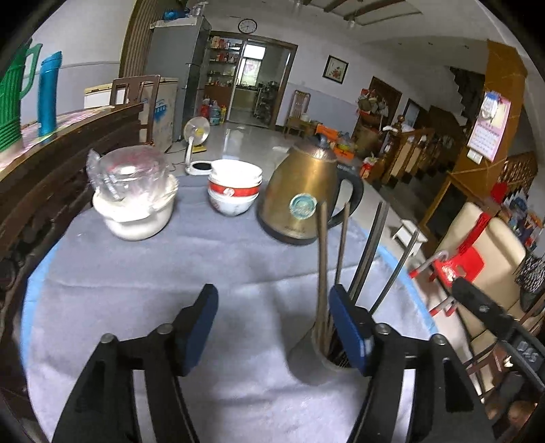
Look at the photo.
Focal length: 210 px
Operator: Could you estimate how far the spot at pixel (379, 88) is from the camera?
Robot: 346.9 centimeters
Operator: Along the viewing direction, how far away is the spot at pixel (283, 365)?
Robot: 25.4 centimeters
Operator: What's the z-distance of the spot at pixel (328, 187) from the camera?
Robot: 39.8 centimeters
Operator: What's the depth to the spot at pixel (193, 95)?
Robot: 239.2 centimeters
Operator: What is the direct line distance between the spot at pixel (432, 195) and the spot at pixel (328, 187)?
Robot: 277.0 centimeters
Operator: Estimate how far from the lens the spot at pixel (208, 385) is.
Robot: 20.6 centimeters
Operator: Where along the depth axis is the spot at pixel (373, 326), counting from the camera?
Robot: 7.5 centimeters
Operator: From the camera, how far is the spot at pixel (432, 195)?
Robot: 219.4 centimeters
